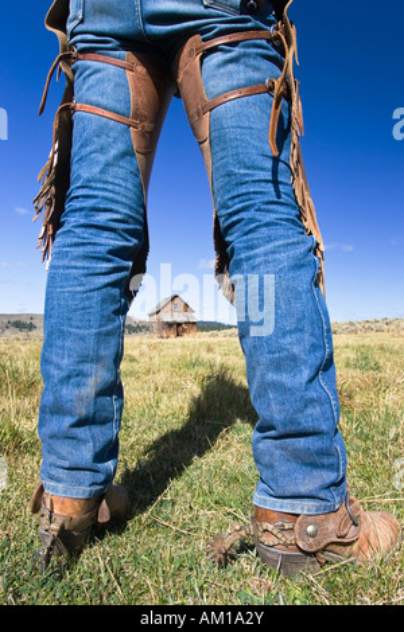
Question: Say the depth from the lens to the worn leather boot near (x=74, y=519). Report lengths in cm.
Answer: 74.9 centimeters.

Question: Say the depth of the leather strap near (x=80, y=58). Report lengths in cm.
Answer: 87.5 centimeters.

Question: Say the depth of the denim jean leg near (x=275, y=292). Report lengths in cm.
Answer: 74.8 centimeters.

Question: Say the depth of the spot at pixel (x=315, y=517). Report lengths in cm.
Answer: 71.0 centimeters.

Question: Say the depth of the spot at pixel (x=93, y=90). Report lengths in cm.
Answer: 85.0 centimeters.

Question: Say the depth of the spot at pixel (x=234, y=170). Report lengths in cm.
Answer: 79.2 centimeters.

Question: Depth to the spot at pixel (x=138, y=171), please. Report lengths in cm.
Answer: 86.5 centimeters.

